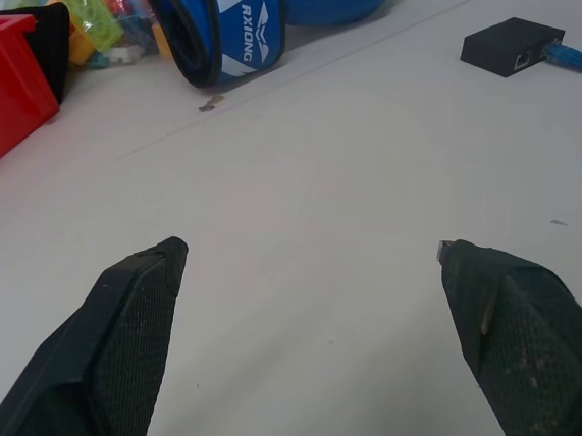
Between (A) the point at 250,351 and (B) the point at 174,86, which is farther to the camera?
(B) the point at 174,86

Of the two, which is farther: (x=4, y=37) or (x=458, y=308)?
(x=4, y=37)

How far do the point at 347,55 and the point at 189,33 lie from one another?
0.467 ft

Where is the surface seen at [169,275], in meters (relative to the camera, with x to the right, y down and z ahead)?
(-0.027, 0.013, 0.090)

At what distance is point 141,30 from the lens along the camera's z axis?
0.426 m

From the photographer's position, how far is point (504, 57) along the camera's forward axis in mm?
287

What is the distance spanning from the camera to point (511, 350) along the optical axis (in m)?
0.070

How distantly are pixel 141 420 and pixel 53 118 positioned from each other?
0.390 m

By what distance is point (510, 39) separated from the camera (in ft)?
0.965

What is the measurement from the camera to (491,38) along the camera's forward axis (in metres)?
0.299

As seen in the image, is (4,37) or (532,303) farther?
(4,37)

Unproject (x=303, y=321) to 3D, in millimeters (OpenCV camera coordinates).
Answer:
(5, 42, 163)

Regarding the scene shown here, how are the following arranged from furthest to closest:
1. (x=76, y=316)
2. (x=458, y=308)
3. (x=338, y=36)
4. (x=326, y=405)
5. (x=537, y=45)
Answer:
(x=338, y=36), (x=537, y=45), (x=326, y=405), (x=458, y=308), (x=76, y=316)

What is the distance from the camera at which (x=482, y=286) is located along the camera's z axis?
8.1 cm

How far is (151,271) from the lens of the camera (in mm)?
79

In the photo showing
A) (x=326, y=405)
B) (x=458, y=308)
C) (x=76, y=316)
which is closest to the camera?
(x=76, y=316)

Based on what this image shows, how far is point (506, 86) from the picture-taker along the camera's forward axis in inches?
11.27

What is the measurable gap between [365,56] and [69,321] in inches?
13.81

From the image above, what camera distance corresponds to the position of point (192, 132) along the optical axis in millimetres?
315

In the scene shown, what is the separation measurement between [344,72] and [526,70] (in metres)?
0.137

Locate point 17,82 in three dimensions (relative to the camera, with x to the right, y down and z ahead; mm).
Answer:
(-242, -121, 347)

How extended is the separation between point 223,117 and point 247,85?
5.1 cm
